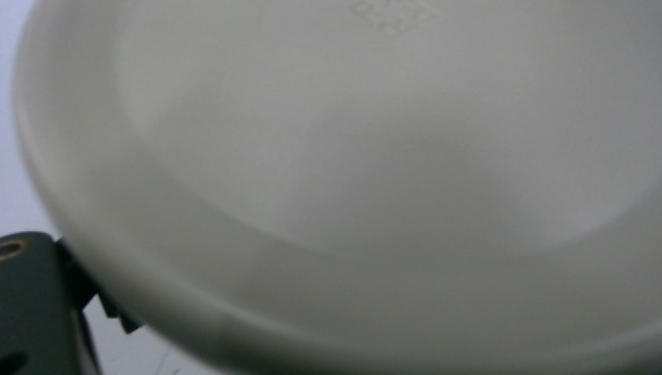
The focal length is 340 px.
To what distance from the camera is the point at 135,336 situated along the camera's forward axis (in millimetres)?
164

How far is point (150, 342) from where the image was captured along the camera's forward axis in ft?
0.54

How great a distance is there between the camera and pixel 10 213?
193 mm

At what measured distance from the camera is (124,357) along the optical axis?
159 mm

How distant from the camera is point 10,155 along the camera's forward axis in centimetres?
21.2
